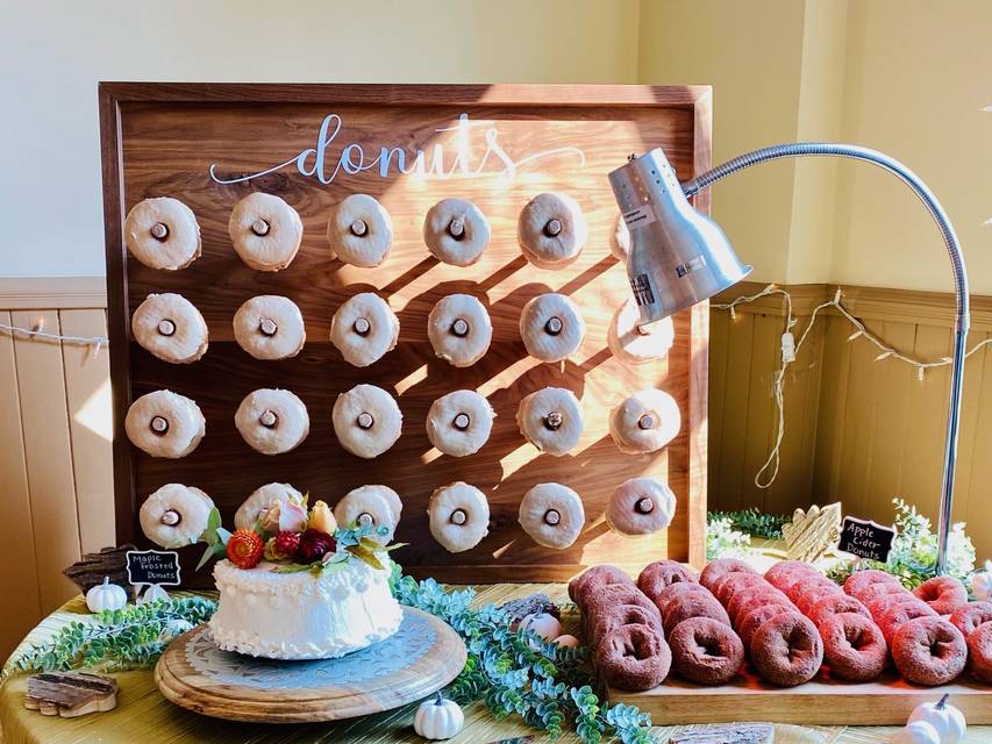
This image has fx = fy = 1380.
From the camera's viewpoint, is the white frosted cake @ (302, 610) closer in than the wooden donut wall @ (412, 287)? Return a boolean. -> True
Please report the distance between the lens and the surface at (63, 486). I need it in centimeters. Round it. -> Approx. 223 centimeters
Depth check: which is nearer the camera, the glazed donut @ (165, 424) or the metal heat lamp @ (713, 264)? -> The metal heat lamp
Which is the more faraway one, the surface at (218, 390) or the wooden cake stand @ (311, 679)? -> The surface at (218, 390)
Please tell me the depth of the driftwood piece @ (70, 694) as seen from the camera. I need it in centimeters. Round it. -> Approx. 144 centimeters
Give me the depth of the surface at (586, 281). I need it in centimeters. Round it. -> Approx. 182 centimeters
